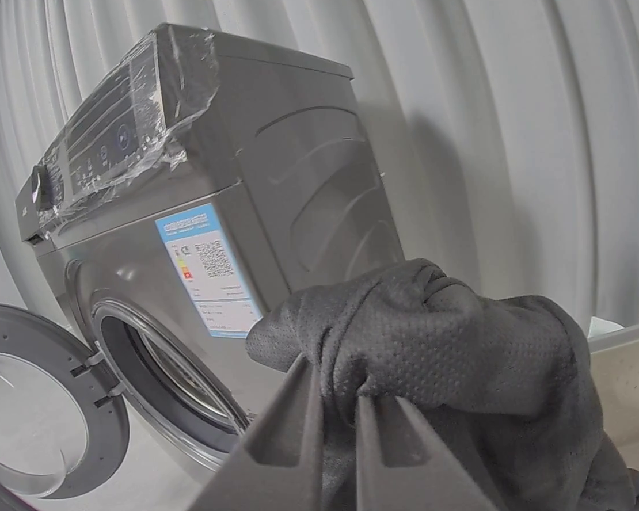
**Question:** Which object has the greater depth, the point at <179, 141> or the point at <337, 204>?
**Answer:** The point at <337, 204>

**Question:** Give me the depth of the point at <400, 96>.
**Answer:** 0.632m

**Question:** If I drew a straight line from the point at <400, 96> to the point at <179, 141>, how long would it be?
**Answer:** 0.622m

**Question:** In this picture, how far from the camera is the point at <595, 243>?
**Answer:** 0.582m

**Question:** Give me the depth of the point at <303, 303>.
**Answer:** 0.094m

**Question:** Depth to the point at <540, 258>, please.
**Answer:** 0.674m

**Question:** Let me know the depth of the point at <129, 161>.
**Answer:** 0.194m

